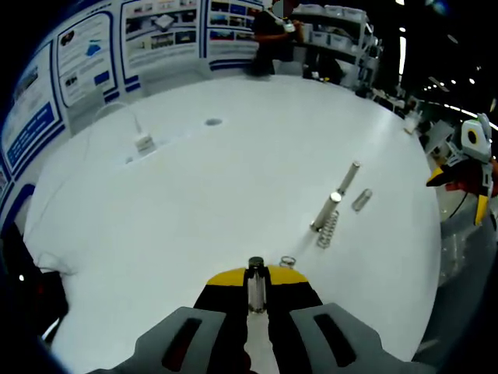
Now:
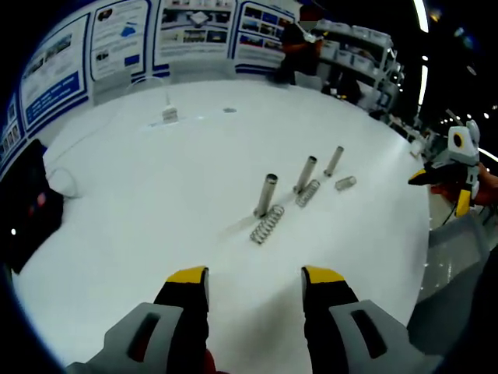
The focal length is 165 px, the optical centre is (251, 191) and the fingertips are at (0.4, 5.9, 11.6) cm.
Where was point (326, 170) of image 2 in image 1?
[339, 188]
